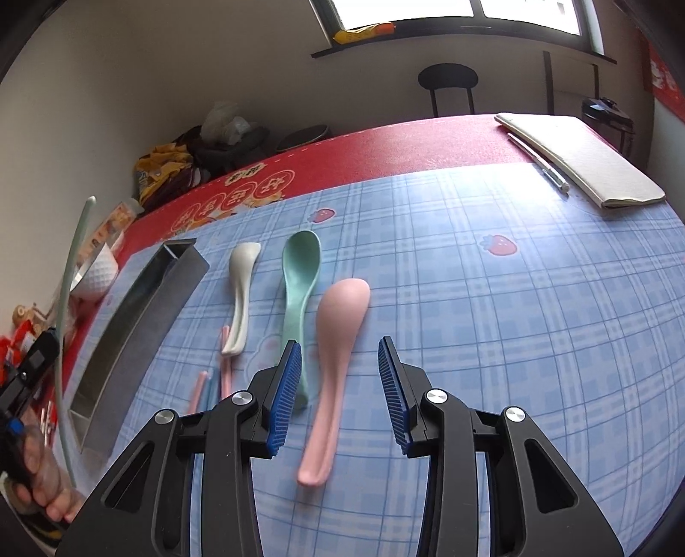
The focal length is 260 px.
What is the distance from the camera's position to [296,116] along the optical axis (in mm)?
1007

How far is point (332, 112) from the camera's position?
3.222 ft

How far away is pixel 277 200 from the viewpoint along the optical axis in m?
0.343

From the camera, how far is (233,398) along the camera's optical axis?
0.076m

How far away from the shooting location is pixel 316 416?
14.0 cm

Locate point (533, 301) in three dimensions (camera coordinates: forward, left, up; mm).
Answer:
(141, -130, -11)

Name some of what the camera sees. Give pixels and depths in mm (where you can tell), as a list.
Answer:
- green spoon (300, 274): 214 mm
- folded beige cloth (587, 159)
- pink spoon (338, 343): 160 mm
- red tablecloth (385, 146): 350 mm
- white spoon (241, 291): 232 mm
- tray (137, 326): 207 mm

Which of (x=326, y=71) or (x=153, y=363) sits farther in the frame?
(x=326, y=71)

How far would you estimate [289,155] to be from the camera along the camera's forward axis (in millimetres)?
458

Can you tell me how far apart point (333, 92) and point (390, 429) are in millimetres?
1190

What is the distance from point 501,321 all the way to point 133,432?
33.1 centimetres

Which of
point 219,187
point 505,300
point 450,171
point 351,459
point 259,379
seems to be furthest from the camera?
point 219,187

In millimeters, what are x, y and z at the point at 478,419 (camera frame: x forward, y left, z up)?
(68, -45, -43)

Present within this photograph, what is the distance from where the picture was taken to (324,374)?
0.156m

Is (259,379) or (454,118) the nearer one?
(259,379)

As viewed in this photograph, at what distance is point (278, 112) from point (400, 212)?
1089 millimetres

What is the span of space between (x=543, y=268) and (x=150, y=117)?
1.456 m

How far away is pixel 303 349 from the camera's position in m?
0.178
